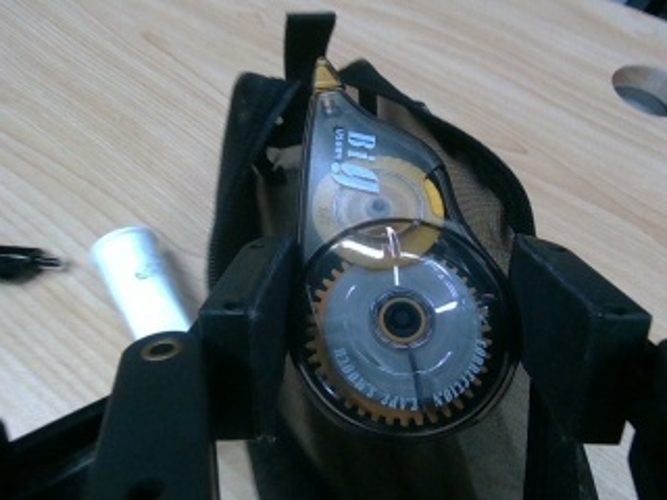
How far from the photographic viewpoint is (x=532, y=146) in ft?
0.814

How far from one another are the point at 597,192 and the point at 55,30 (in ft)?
1.113

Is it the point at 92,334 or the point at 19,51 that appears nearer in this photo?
the point at 92,334

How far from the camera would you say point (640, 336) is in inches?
2.57

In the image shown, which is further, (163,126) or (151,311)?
(163,126)

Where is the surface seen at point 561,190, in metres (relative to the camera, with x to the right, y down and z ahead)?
(0.120, -0.031, 0.232)

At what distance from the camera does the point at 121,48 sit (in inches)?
11.22

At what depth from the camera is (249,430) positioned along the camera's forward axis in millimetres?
72

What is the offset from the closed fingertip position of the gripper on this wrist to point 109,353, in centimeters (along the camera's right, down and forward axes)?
(-10.3, 3.5, 7.2)

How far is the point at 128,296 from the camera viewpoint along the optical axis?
0.571 feet

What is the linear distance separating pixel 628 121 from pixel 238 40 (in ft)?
0.806

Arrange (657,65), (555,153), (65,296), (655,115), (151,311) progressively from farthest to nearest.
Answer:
(657,65) → (655,115) → (555,153) → (65,296) → (151,311)

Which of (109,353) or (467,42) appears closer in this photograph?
(109,353)

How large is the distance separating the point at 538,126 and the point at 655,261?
0.098 meters

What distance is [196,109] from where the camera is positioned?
0.846 feet

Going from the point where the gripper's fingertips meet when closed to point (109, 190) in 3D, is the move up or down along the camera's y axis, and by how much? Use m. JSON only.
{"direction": "up", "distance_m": 0.036}

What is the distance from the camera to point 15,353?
184 millimetres

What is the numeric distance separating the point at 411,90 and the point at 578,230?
125 mm

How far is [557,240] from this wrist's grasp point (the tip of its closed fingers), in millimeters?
141

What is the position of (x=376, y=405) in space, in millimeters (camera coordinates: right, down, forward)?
(8, 30, 86)

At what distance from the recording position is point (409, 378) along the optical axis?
0.284 feet

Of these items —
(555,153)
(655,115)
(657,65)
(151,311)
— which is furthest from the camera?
(657,65)

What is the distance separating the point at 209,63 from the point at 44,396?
0.201 meters

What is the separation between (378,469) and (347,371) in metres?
0.091

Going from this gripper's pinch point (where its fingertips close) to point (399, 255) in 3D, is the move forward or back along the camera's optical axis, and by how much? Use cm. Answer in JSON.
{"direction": "back", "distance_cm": 1.9}

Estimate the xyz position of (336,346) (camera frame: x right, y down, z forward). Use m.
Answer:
(0.001, 0.019, 0.090)

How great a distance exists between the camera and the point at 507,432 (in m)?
0.167
